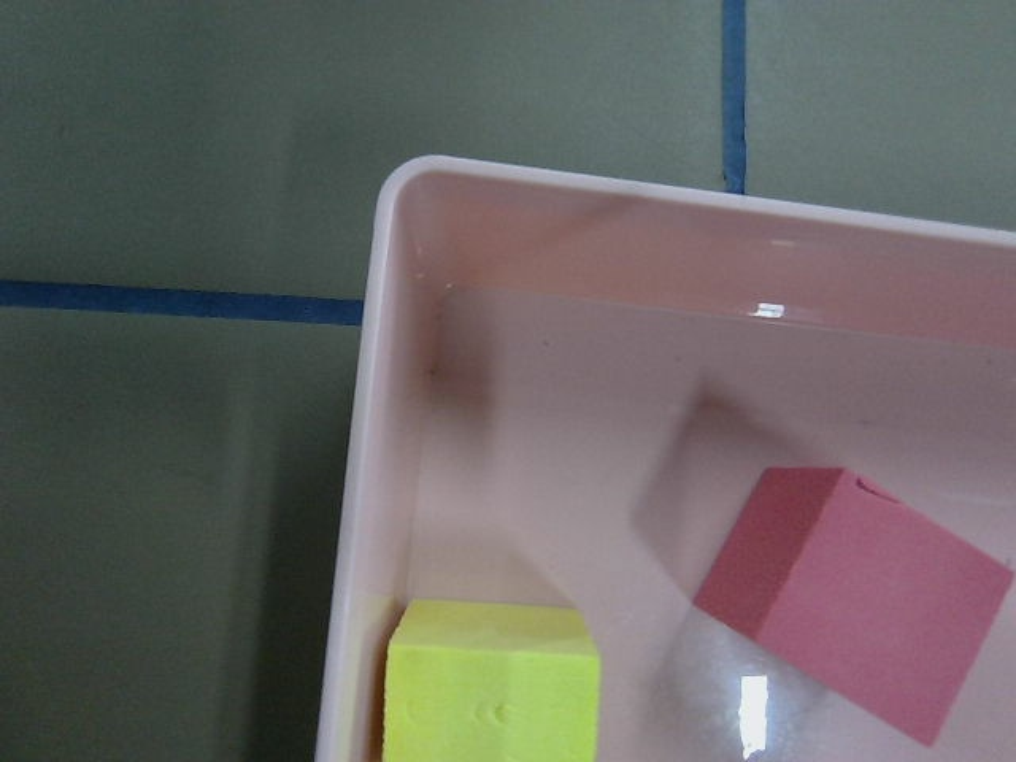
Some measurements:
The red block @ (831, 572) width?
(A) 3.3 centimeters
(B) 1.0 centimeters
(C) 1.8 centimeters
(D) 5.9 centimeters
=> D
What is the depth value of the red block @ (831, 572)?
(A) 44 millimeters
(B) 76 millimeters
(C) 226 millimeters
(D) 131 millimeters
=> C
